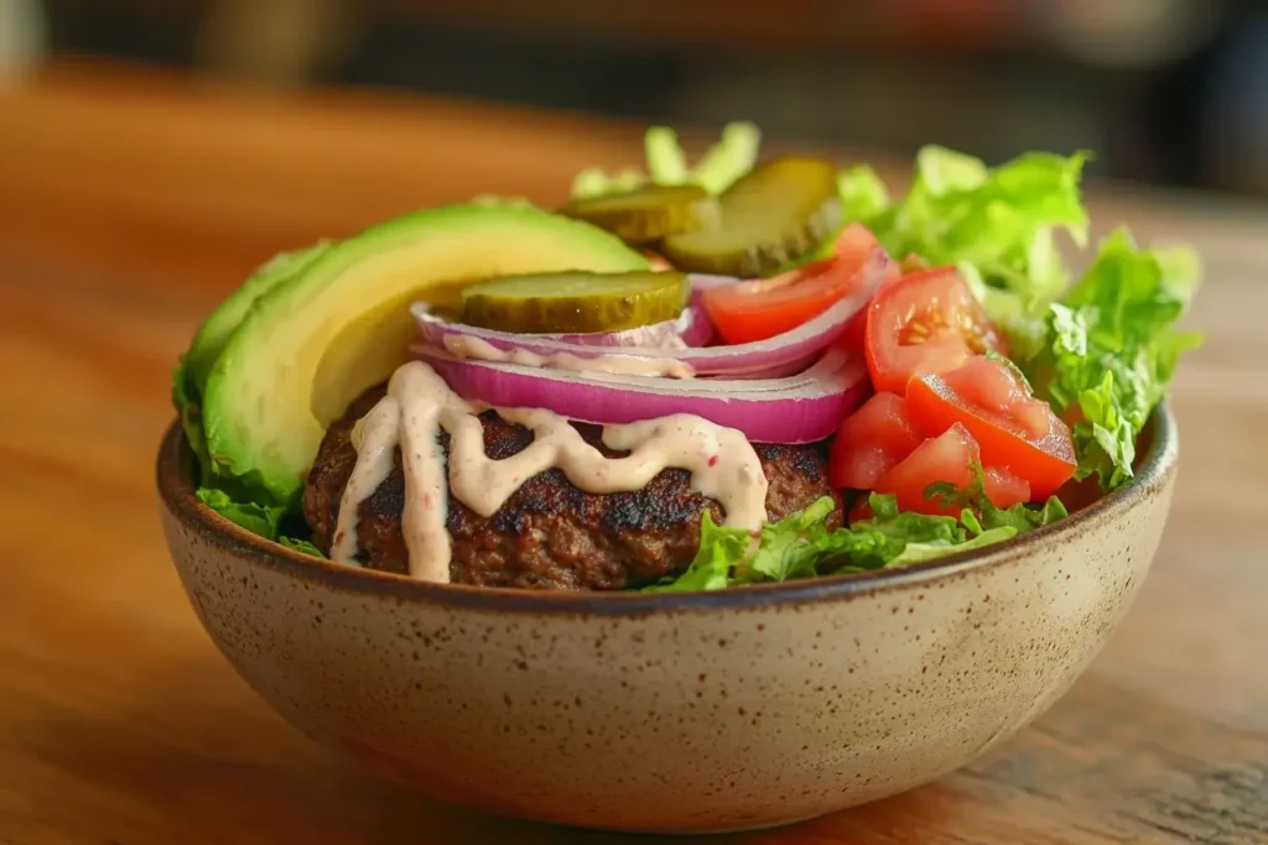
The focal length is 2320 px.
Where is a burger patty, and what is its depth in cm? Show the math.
Location: (550, 516)
Opposite edges: (303, 509), (840, 520)
Span in pixels = √((840 - 303)² + (520 - 509)²) = 537 px
Physical span ≈ 9.1 cm
Depth = focal length · physical span / span in pixels = 2320 · 9.1 / 537 = 39.3 cm
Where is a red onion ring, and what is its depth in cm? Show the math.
Location: (666, 397)
Opposite edges: (430, 363), (856, 405)
Span in pixels = √((856 - 430)² + (405 - 363)²) = 428 px
Physical span ≈ 7.5 cm
Depth = focal length · physical span / span in pixels = 2320 · 7.5 / 428 = 40.7 cm
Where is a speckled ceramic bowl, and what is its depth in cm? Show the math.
Location: (669, 668)
Opposite edges: (243, 676), (1095, 652)
Span in pixels = √((1095 - 243)² + (676 - 652)²) = 852 px
Physical span ≈ 13.8 cm
Depth = focal length · physical span / span in pixels = 2320 · 13.8 / 852 = 37.6 cm
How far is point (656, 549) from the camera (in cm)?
39.4
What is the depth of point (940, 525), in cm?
39.7
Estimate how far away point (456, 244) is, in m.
0.440
